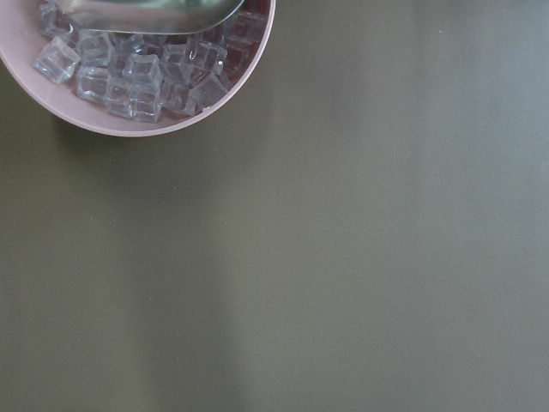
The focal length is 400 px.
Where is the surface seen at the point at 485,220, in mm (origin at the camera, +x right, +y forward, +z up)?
(200, 376, -15)

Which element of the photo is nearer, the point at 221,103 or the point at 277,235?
the point at 221,103

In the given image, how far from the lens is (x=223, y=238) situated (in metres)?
0.37

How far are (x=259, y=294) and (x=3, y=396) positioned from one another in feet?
0.88

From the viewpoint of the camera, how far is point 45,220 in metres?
0.37

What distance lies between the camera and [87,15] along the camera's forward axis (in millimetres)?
289

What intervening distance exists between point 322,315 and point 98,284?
21.4cm

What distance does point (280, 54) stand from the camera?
1.187 ft

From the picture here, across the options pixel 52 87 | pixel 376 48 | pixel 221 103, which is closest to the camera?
pixel 221 103

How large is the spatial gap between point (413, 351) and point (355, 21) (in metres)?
0.32

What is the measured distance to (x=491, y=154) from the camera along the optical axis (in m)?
0.37

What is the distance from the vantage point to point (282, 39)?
36.1 cm

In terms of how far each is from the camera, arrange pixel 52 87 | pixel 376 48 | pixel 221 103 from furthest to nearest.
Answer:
pixel 376 48
pixel 52 87
pixel 221 103

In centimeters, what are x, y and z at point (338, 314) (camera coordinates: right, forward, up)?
(6.0, 38.1, -10.5)

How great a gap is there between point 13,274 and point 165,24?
0.27 metres

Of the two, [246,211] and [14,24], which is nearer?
[14,24]

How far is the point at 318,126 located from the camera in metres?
0.37

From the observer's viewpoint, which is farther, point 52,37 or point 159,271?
point 159,271

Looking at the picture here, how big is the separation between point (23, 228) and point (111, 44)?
19.3cm

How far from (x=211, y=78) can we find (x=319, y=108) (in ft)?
0.36

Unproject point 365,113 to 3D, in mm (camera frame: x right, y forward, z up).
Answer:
(83, 367, 84)

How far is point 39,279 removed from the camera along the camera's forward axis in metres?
0.37

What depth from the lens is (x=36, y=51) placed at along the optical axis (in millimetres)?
298
